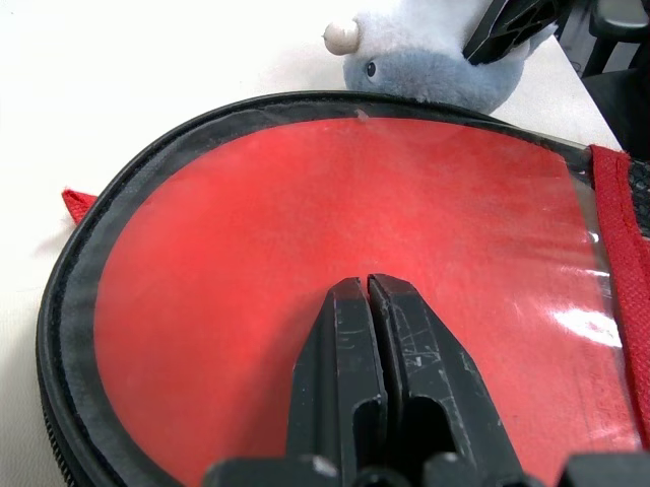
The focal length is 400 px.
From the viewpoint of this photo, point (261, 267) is 11 cm away.
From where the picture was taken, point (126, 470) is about 8 cm away.
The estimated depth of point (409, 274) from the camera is 11 cm.
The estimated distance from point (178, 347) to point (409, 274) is 6 cm.
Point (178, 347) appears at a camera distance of 10 cm.
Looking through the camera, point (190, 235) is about 12 cm away.
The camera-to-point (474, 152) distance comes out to 15 cm.
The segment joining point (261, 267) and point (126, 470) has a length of 6 cm.
